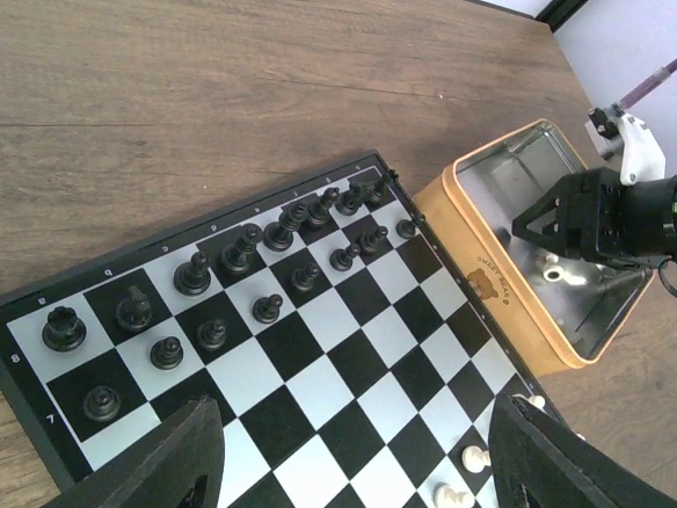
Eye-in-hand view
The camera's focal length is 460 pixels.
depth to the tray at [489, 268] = 33.8 centimetres
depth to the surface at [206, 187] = 30.4 centimetres
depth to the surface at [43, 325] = 21.5 centimetres
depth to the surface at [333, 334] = 28.1 centimetres
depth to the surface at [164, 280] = 24.9 centimetres
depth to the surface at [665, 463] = 39.7 centimetres
